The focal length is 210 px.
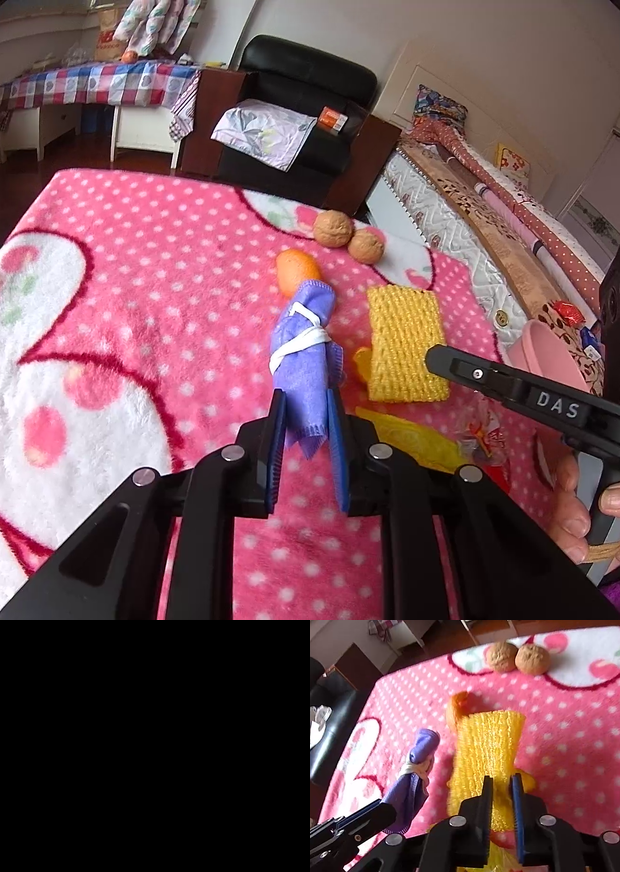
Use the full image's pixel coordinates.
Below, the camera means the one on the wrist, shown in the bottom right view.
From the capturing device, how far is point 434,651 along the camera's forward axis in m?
1.565

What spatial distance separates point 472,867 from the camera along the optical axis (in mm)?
71

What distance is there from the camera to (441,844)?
0.231 ft

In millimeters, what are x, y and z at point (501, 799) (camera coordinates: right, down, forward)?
(21, 32, 120)

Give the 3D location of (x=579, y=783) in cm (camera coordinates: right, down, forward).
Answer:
(8.0, 2.9, 13.2)

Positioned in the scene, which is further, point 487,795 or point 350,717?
point 350,717

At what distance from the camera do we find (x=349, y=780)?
0.296 metres

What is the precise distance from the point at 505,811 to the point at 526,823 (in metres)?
0.041

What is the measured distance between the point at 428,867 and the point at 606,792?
0.403ft

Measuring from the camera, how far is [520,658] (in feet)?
0.627

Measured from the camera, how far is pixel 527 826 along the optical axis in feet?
0.248

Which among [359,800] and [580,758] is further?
[359,800]

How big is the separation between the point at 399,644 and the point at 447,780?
2.026 meters

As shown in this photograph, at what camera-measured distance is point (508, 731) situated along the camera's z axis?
126mm

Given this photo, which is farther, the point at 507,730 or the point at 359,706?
the point at 359,706

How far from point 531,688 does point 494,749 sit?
0.336 feet

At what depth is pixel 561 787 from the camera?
138 mm

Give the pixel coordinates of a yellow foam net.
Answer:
(483, 755)
